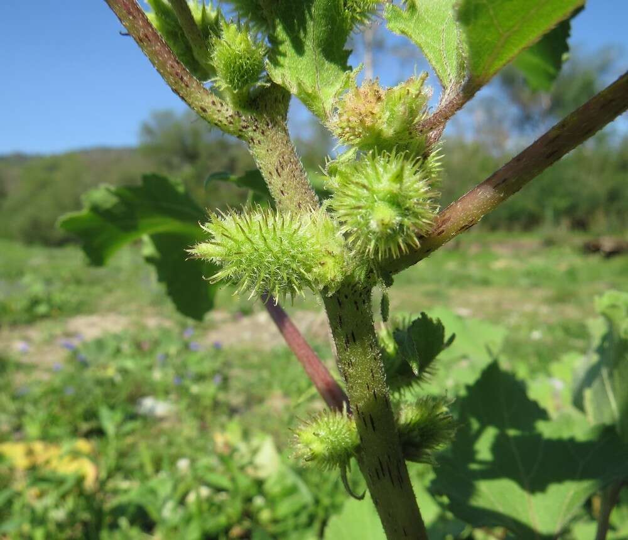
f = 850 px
1. What's the span of the spiny bur at (275,252) along its longest direction?
Approximately 2.2 cm.
2. I'd like to know the width of the spiny bur at (275,252).
1.1 cm
3. What's the range from the camera to the plant branch at (307,357)?
Estimated at 14.5 cm.
4. Please determine how far apart the spiny bur at (275,252) and the plant branch at (307,357) are.
Around 3.3 cm.
5. Depth reading at the spiny bur at (275,252)?
About 11.8 cm.
